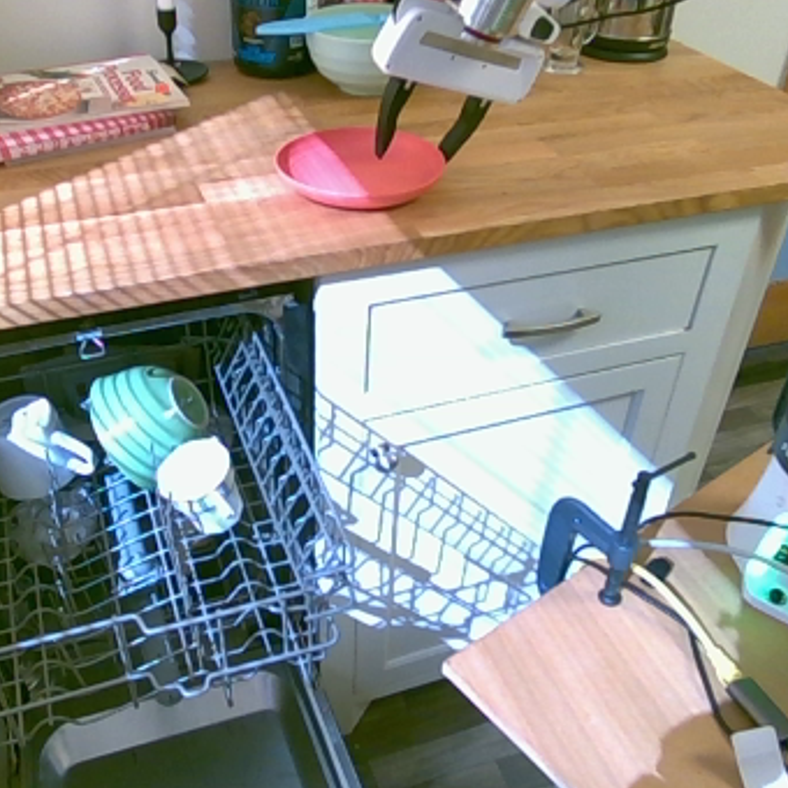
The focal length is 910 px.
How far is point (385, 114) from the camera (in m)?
1.008
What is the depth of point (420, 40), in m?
0.937
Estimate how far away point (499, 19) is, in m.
0.922
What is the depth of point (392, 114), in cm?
99.5
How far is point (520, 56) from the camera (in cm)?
99.8
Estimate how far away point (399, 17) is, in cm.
92.1
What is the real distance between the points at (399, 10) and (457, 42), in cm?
7.7
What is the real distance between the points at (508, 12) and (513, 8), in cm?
0.6
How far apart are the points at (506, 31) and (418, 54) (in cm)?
9.2
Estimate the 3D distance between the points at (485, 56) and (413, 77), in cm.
8.6
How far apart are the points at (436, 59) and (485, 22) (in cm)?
6.1
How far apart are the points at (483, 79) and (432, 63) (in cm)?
7.3
